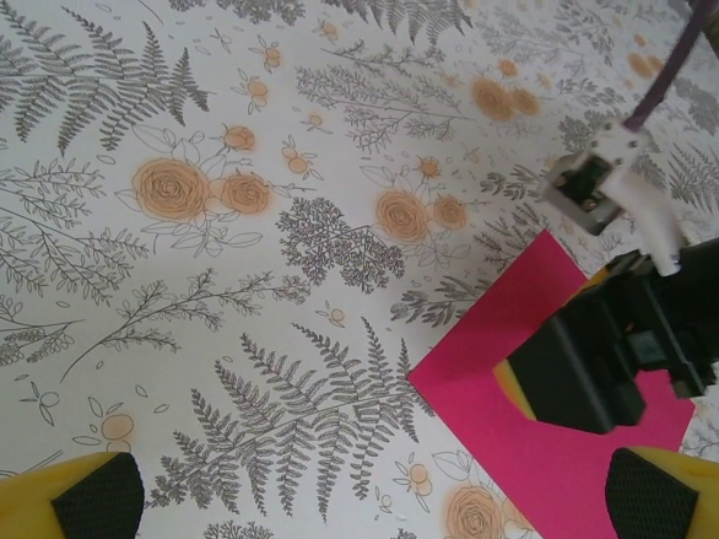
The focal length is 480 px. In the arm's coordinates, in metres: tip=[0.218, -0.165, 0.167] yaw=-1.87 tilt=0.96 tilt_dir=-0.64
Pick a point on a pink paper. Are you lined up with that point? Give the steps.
Pink paper: at (549, 467)
Going straight down, the gripper lands at: (229, 497)
Gap right in the image: about 0.199 m
Gap up in the image: about 0.017 m
Image right, in the arm's axes = (cos(yaw), sin(yaw)) = (cos(-1.87), sin(-1.87)) = (-0.295, -0.956)
Image up, in the arm's axes = (-sin(yaw), cos(yaw)) = (0.956, -0.295)
Move = gap right * image right + gap up * image up = 0.199 * (-0.295, -0.956) + 0.017 * (0.956, -0.295) = (-0.042, -0.195) m
Target = tip + move = (0.218, -0.165) + (-0.042, -0.195) = (0.176, -0.360) m
Distance to move = sqrt((-0.042)^2 + (-0.195)^2) = 0.199 m
Lined up (within 0.02 m)? 0.199 >= 0.02, so no
